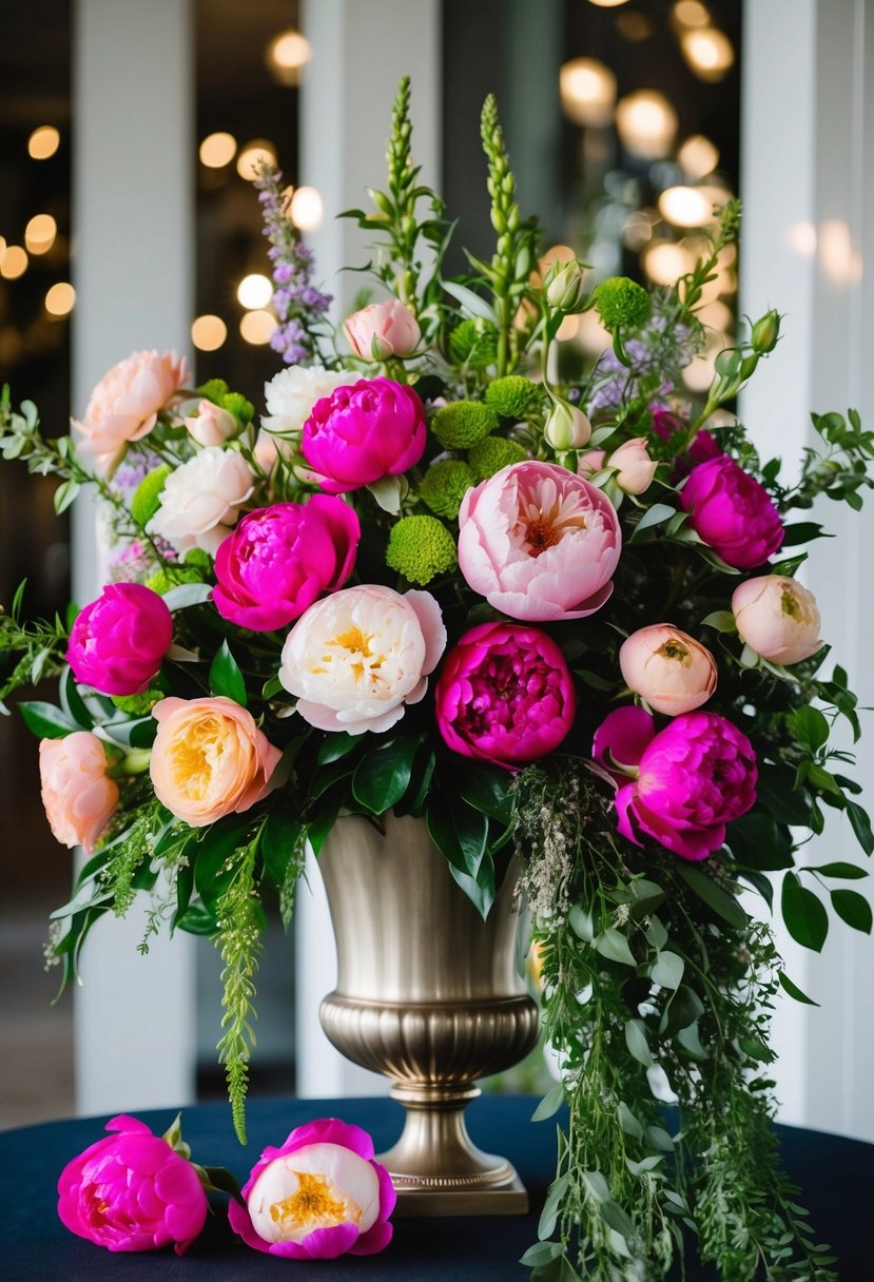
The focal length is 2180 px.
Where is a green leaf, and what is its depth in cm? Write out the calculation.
Position in the image: (802, 913)
Edge pixels: (785, 874), (819, 950)
Apparent span = √((819 − 785)² + (950 − 874)²) = 83 px
True span ≈ 5.2 cm
Distance = focal length × true span / apparent span = 2180 × 5.2 / 83 = 136.6 cm
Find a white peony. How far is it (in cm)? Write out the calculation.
Position in the image: (363, 657)
Edge pixels: (297, 699), (439, 607)
Apparent span = √((439 − 297)² + (699 − 607)²) = 169 px
True span ≈ 10.0 cm
Distance = focal length × true span / apparent span = 2180 × 10.0 / 169 = 129.0 cm
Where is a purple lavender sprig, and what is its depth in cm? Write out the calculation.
Position in the image: (289, 276)
Edge pixels: (268, 166), (307, 363)
Apparent span = √((307 − 268)² + (363 − 166)²) = 201 px
True span ≈ 14.1 cm
Distance = focal length × true span / apparent span = 2180 × 14.1 / 201 = 152.9 cm
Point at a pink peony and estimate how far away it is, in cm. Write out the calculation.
Position in the image: (316, 1197)
Edge pixels: (231, 1222), (388, 1174)
Apparent span = √((388 − 231)² + (1222 − 1174)²) = 164 px
True span ≈ 10.2 cm
Distance = focal length × true span / apparent span = 2180 × 10.2 / 164 = 135.6 cm
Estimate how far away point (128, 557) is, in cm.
151.8
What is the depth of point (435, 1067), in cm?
144.6
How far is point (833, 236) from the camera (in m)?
2.051
